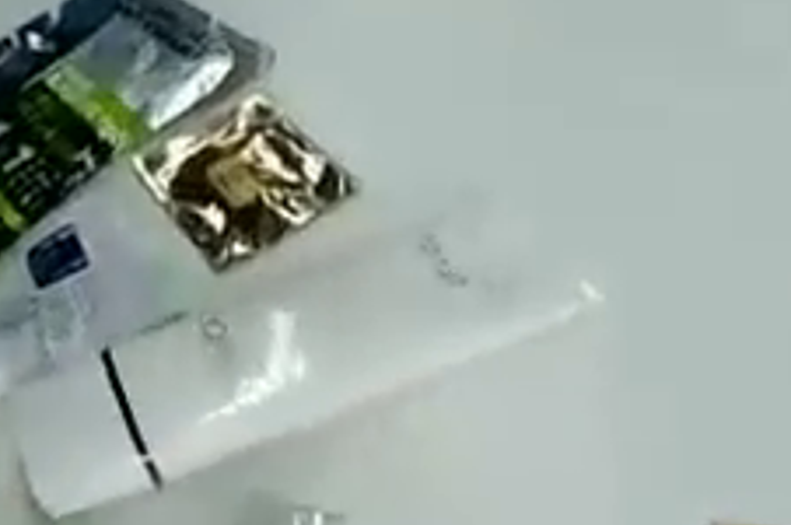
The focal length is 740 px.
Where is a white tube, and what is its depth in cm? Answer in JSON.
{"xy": [236, 376], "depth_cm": 19.7}
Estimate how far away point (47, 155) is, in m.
0.271
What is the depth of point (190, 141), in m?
0.281
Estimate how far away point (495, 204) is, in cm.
27.1
